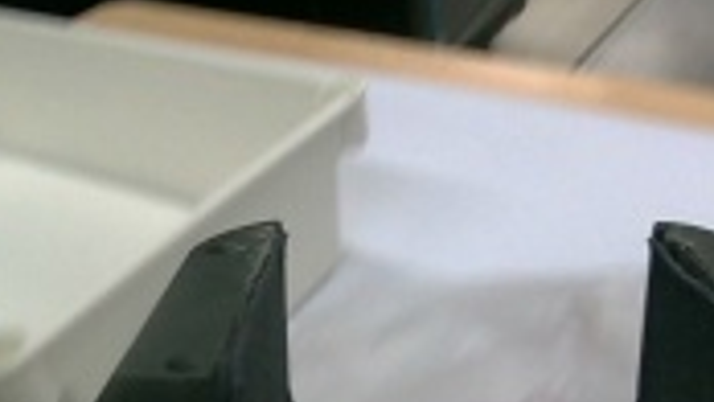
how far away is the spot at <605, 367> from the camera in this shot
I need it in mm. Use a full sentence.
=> From where the picture was taken, the spot at <605, 367> is about 324 mm away.
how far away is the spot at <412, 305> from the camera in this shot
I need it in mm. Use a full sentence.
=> From where the picture was taken, the spot at <412, 305> is about 372 mm away.
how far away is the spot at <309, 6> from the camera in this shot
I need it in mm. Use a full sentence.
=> From where the picture was taken, the spot at <309, 6> is about 1652 mm away.
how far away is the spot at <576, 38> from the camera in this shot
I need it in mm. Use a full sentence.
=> From where the picture was taken, the spot at <576, 38> is about 2106 mm away.
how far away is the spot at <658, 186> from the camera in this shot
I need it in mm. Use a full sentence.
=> From where the picture was taken, the spot at <658, 186> is about 423 mm away.
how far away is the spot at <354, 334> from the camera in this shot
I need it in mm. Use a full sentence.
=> From where the picture was taken, the spot at <354, 334> is about 360 mm away.
